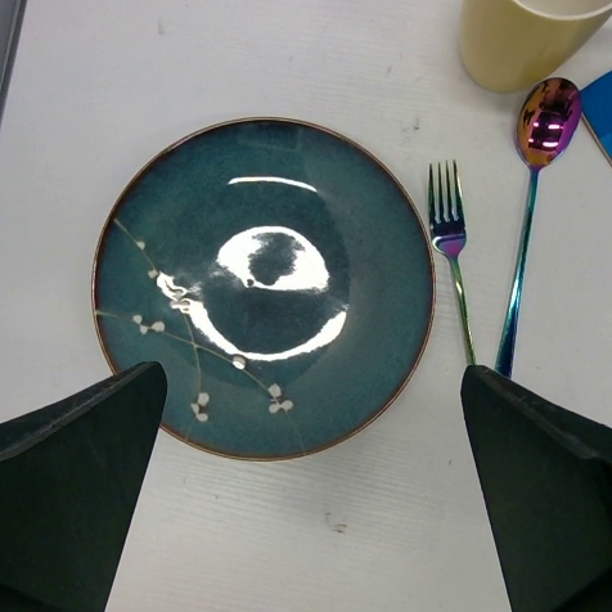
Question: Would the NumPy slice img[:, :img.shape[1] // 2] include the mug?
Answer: no

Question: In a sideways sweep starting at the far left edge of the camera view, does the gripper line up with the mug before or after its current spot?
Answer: after

